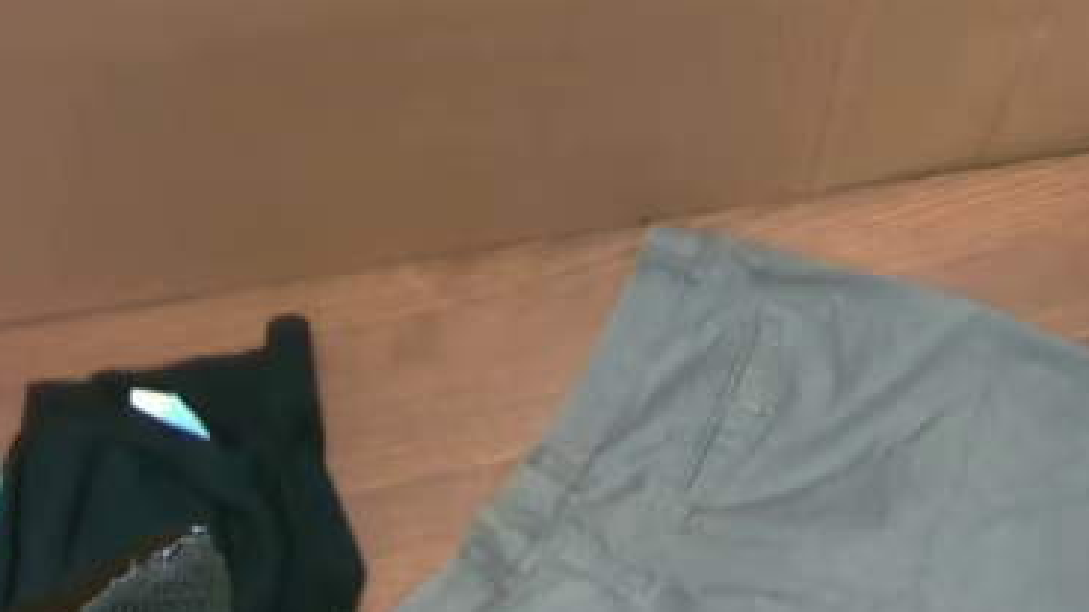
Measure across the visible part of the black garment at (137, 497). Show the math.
Real span ≈ 23.5 cm
Endpoints: (11, 444), (360, 592)
Apparent span = sqrt((360 - 11)^2 + (592 - 444)^2) = 379 px
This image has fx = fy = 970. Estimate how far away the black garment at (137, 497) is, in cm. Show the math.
Depth = focal length * real span / apparent span = 970 * 23.5 / 379 = 60.1 cm
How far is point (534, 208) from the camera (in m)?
0.676
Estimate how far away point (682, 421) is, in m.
0.629
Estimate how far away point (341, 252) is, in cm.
67.3
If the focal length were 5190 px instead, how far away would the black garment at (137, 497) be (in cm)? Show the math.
Depth = focal length * real span / apparent span = 5190 * 23.5 / 379 = 321.8 cm
